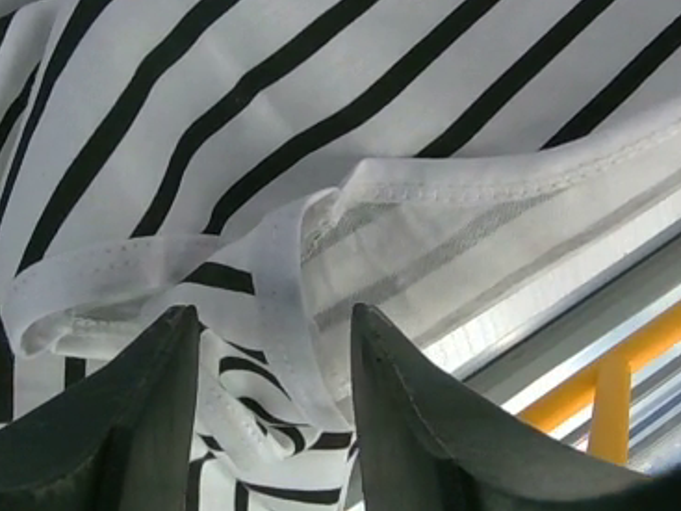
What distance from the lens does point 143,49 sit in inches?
6.12

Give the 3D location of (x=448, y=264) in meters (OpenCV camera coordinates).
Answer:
(0.025, 0.002, 0.176)

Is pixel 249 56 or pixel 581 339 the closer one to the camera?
pixel 249 56

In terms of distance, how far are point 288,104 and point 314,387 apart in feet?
0.209

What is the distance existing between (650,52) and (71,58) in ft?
0.430

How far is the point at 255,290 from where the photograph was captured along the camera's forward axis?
0.502 feet

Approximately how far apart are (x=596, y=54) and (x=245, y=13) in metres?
0.082

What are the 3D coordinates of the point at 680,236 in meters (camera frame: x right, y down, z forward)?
(0.145, -0.008, 0.326)

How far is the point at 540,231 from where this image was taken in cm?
17.6

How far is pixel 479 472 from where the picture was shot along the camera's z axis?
6.7 centimetres

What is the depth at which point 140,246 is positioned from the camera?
15.7cm

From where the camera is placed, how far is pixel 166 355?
4.30 inches

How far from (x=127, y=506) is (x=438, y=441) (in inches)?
1.36

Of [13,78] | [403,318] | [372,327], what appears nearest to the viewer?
[372,327]

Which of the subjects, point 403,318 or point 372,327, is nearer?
point 372,327

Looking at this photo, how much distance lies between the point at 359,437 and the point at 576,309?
0.208 m

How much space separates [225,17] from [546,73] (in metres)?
0.076

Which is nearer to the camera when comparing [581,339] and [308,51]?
[308,51]

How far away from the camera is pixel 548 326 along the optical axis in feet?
1.026

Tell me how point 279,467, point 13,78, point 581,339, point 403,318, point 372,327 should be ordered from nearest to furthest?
point 372,327, point 13,78, point 403,318, point 279,467, point 581,339

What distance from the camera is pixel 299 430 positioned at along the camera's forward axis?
19.5cm

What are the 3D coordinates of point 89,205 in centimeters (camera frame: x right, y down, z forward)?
(-5.4, -1.1, 15.3)

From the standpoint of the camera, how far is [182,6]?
153mm
